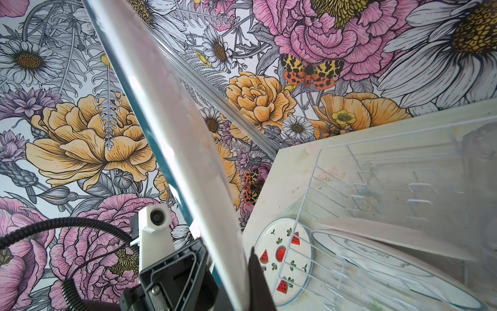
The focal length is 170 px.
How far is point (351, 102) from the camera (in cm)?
47.1
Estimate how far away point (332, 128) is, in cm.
57.8
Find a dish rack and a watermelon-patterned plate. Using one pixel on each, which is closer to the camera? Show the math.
Dish rack: at (418, 179), depth ≈ 33.3 cm
Watermelon-patterned plate: at (278, 242), depth ≈ 50.1 cm
Compare the depths: 33.3 < 50.1
Answer: dish rack
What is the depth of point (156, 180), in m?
0.59
